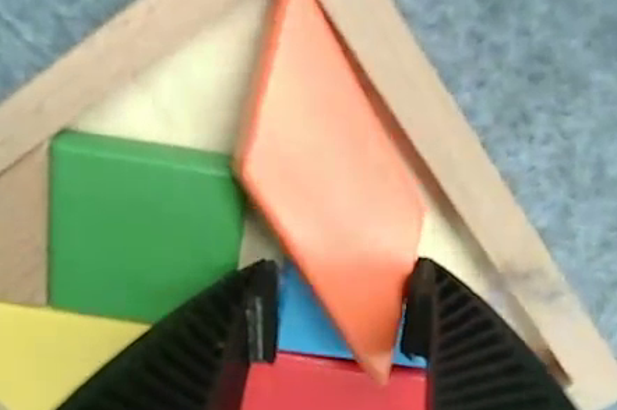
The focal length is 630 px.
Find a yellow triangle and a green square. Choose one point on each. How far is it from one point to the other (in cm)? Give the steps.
Yellow triangle: at (9, 345), depth: about 12.5 cm
Green square: at (140, 226), depth: about 11.5 cm
Difference in the image plane: about 3.8 cm
Depth difference = 12.5 - 11.5 = 1.0 cm
Straight-line distance = sqrt(difference in the image plane^2 + depth difference^2) = sqrt(3.8^2 + 1.0^2) = 3.9 cm
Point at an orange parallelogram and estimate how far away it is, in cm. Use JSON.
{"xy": [323, 176], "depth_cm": 10.8}
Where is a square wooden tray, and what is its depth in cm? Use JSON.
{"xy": [436, 120], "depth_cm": 11.0}
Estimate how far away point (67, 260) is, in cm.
11.8
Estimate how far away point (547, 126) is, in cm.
11.9
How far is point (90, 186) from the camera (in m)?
0.112
